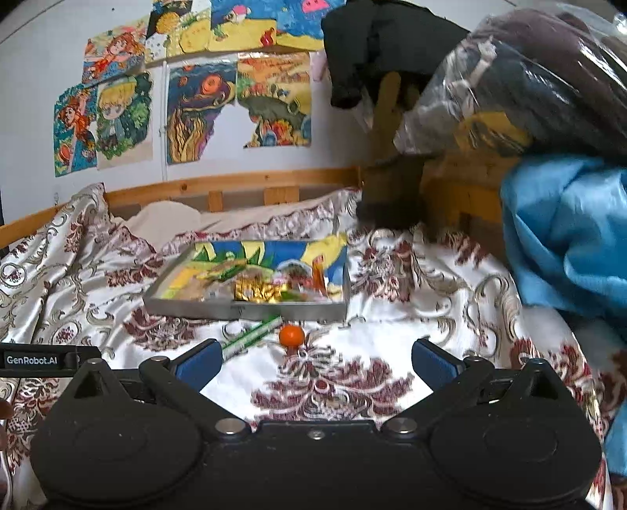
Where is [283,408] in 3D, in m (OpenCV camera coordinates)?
(-0.034, 0.139, 0.270)

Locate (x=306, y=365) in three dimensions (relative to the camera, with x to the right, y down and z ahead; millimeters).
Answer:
(-12, 112, 334)

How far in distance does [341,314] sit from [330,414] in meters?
0.197

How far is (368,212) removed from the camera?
2.105 feet

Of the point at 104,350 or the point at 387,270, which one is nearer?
the point at 104,350

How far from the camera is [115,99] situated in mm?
769

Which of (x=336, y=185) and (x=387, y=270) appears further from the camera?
(x=336, y=185)

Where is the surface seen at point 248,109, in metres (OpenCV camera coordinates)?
(-0.242, -0.567, 0.899)

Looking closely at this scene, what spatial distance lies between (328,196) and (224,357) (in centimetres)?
66.2

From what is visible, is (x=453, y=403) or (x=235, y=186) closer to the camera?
(x=453, y=403)

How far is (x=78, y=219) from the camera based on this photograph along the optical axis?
0.626m

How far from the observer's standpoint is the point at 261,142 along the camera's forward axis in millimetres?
951

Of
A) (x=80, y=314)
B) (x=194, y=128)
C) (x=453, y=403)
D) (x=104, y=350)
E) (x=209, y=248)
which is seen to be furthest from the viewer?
(x=194, y=128)

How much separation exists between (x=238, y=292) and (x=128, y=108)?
936mm

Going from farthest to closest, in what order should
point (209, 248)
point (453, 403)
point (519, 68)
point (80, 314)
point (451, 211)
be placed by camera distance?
point (209, 248) → point (451, 211) → point (80, 314) → point (519, 68) → point (453, 403)

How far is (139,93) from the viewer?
78.8cm

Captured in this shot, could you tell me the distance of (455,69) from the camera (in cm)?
31.9

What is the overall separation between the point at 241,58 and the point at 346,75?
52.1cm

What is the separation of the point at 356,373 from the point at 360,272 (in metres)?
0.273

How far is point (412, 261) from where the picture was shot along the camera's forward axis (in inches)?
17.10

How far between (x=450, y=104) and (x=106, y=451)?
0.474m

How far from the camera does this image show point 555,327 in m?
0.219

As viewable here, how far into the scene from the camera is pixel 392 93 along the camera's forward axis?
53.6cm
